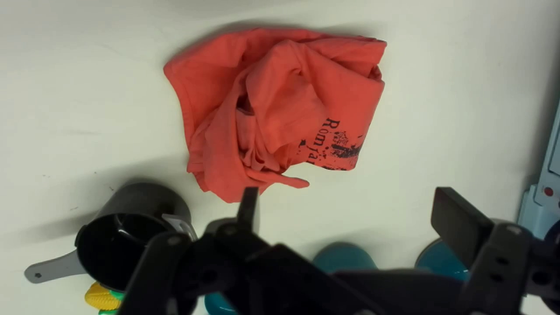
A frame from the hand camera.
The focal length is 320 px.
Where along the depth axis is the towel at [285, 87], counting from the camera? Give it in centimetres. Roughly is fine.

about 33 centimetres

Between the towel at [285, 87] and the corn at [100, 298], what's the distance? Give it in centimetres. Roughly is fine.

about 36 centimetres

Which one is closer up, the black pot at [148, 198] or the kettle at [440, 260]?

the black pot

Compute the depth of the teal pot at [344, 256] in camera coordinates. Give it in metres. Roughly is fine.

about 0.47 metres

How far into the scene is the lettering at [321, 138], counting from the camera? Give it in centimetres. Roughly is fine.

about 40 centimetres

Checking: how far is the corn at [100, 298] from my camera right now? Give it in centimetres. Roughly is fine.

about 42 centimetres

